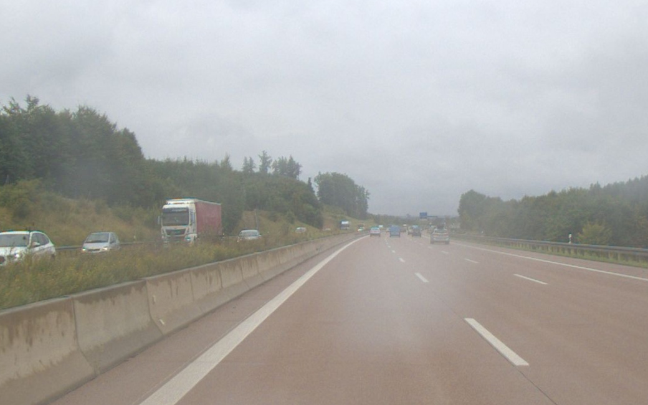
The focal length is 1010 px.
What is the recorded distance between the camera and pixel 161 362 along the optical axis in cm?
1147

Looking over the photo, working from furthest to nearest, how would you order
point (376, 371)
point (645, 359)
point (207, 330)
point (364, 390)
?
point (207, 330)
point (645, 359)
point (376, 371)
point (364, 390)

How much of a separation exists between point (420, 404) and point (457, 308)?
10776 millimetres

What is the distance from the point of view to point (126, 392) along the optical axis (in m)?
9.40

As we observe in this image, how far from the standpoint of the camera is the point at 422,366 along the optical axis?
36.7 feet

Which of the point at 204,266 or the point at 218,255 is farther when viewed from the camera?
the point at 218,255

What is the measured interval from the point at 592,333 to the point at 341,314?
482cm

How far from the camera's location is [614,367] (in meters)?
11.2

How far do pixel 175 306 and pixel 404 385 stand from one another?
6.32 metres

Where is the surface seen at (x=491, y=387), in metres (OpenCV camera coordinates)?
(1.63, 1.71, 9.64)

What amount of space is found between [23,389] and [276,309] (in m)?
10.4

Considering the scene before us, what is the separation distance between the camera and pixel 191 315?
16.0 m

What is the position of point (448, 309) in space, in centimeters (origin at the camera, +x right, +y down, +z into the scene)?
(237, 193, 1895)

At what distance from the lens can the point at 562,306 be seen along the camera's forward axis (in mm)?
19930

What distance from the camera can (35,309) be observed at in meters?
9.05

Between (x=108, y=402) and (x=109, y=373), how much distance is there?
1.67 m

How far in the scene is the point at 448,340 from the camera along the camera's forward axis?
13.8 meters

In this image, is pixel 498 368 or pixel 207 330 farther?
pixel 207 330

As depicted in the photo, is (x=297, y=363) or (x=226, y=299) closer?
(x=297, y=363)

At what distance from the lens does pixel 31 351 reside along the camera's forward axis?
878 centimetres

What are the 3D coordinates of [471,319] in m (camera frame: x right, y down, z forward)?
(2.49, 1.89, 16.88)

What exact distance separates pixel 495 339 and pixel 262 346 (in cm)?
330

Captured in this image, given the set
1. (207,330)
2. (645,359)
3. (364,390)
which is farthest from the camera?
(207,330)
